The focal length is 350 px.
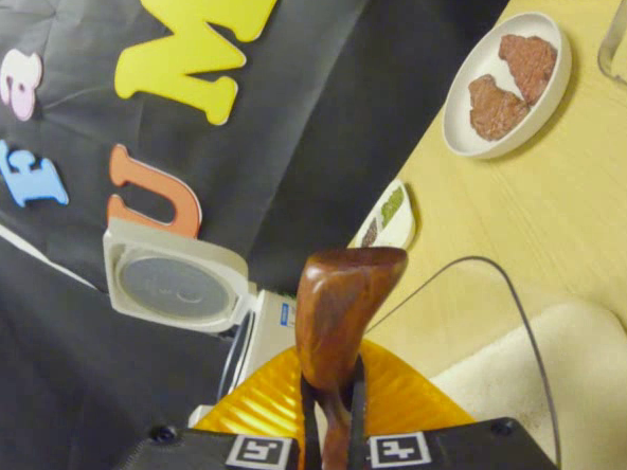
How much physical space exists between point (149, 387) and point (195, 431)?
1.028m

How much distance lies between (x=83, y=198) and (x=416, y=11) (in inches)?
38.07

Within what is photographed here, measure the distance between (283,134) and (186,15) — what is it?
0.348 meters

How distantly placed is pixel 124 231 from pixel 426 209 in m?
0.398

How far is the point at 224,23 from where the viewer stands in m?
0.508

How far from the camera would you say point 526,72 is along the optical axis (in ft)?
0.908

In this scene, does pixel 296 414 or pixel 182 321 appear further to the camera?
pixel 182 321

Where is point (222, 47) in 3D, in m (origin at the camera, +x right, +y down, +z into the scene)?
(-0.177, -0.398, 0.542)

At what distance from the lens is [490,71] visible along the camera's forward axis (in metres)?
0.353

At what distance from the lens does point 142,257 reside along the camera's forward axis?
16.73 inches

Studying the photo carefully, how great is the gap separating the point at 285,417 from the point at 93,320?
1.110m

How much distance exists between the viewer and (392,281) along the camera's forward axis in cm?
9.5

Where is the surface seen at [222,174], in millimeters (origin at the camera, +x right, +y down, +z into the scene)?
(-200, -149, 725)

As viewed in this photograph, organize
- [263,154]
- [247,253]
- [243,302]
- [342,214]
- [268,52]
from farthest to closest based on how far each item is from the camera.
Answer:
[247,253] → [342,214] → [263,154] → [268,52] → [243,302]

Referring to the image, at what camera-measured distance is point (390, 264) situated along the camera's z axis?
0.094 metres

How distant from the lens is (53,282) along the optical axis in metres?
0.911

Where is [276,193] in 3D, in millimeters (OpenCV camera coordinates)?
(-79, -102, 736)

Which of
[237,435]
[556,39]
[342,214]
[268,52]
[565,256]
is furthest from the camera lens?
[342,214]

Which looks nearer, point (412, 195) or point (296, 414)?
point (296, 414)

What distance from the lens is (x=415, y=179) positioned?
1.731 feet

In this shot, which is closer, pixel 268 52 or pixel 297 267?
pixel 268 52

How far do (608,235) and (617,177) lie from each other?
4.8 cm

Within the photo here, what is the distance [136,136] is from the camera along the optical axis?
2.231 ft
